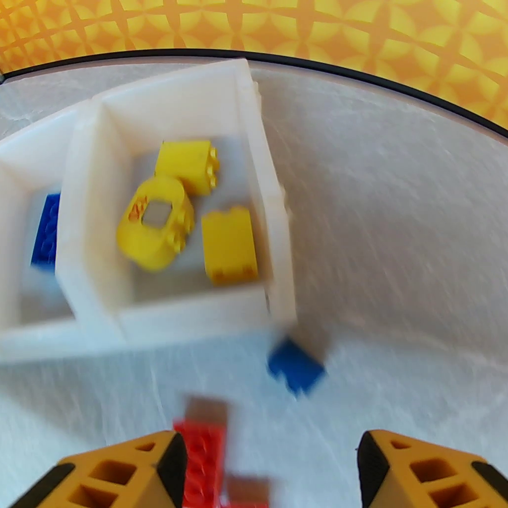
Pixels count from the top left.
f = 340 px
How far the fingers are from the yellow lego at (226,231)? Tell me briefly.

roughly 15.0 centimetres

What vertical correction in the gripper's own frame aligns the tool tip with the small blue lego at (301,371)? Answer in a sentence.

Move 5.4 centimetres down.

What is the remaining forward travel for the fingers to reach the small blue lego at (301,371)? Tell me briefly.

Roughly 8.4 centimetres ahead of the tips.

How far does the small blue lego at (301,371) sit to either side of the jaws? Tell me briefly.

About 2.0 centimetres right, I think.

